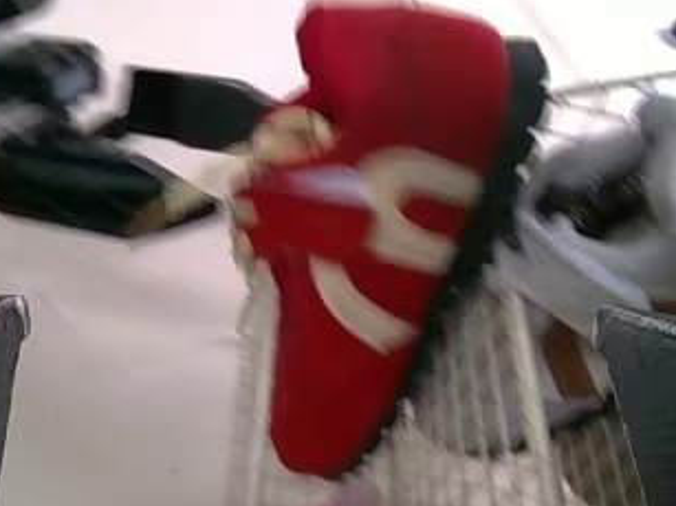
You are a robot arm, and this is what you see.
<question>What's the minimum gripper opening that fits around the red shoe seen at <368, 227>? Tell me briefly.</question>
<answer>In reality, the red shoe seen at <368, 227> is 67 mm wide.</answer>
<question>Please tell me how long the red shoe seen at <368, 227> is. Tell me briefly.</question>
<answer>Judging from the image, the red shoe seen at <368, 227> is about 139 mm long.</answer>
